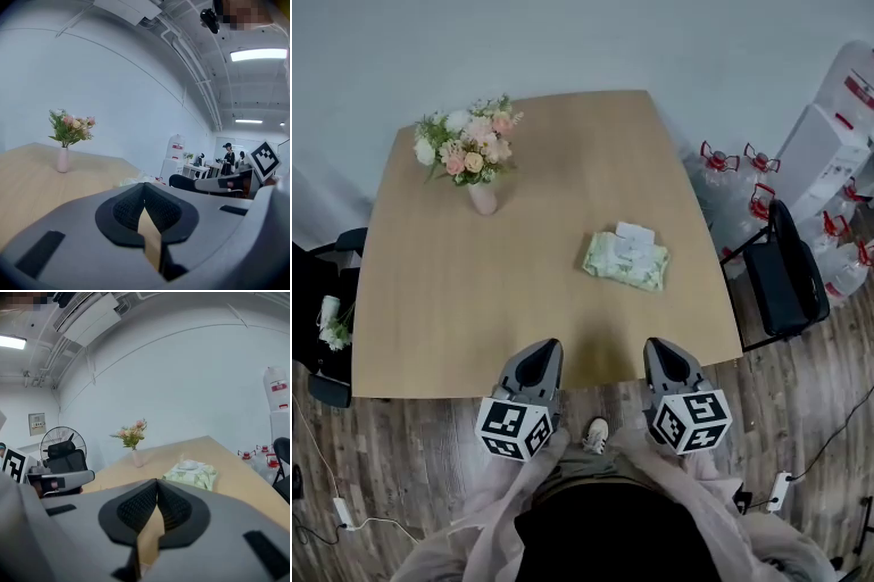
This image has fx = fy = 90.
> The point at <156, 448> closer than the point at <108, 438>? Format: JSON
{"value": true}
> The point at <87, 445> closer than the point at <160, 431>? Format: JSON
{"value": false}
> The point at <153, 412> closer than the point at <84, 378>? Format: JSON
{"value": true}
